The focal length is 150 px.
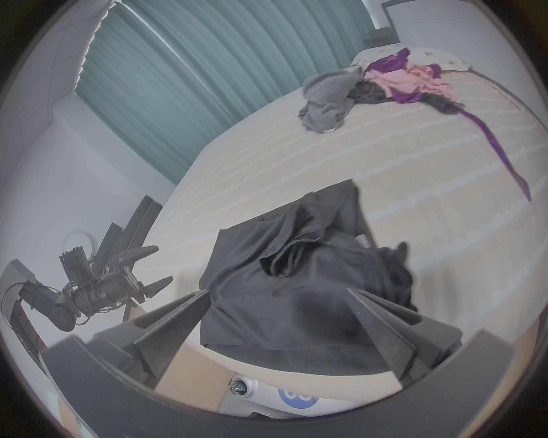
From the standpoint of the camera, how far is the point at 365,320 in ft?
0.205

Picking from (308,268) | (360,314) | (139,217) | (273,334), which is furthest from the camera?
(139,217)

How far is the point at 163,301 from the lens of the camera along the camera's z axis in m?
0.311

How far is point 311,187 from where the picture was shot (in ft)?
0.833

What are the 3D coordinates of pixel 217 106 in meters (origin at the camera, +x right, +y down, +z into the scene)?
(-0.601, -1.192, 1.274)

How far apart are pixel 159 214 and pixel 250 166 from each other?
0.837 m

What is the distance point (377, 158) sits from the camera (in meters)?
0.209

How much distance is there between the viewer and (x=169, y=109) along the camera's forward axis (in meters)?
1.227

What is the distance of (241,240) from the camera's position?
0.262 meters

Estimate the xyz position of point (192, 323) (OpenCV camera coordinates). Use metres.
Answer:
(-0.047, 0.060, 0.068)

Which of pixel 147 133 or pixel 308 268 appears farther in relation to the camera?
pixel 147 133

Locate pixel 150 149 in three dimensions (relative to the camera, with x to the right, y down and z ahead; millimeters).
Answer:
(-1798, -1013, 1639)

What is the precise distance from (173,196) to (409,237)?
1.134 metres

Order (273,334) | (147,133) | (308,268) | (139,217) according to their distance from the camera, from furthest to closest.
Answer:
(139,217) > (147,133) > (308,268) > (273,334)

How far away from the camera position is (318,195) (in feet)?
0.731

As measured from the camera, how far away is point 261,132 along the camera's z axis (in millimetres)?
593

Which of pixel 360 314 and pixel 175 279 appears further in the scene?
pixel 175 279

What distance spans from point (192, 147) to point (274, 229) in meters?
2.070

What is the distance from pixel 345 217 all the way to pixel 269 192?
175 millimetres

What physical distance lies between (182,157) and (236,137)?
5.080 feet

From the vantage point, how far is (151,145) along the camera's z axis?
159.0 centimetres

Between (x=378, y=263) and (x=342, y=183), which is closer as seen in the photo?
(x=378, y=263)

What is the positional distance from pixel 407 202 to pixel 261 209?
0.245m
